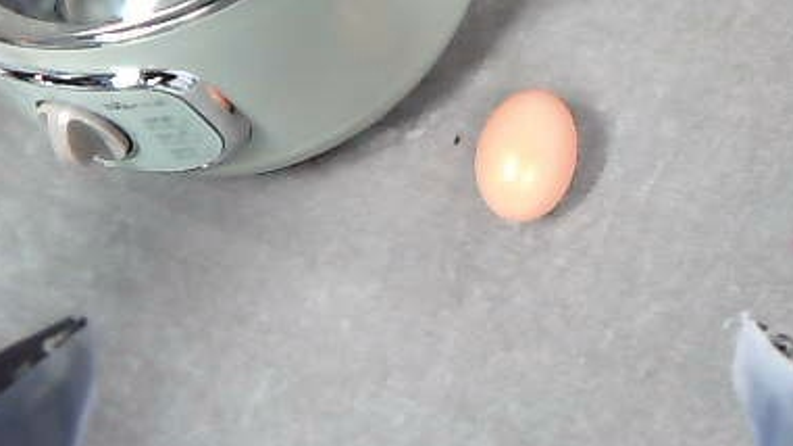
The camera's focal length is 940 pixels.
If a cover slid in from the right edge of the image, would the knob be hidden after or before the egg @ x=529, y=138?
after
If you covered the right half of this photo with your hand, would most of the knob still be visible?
yes
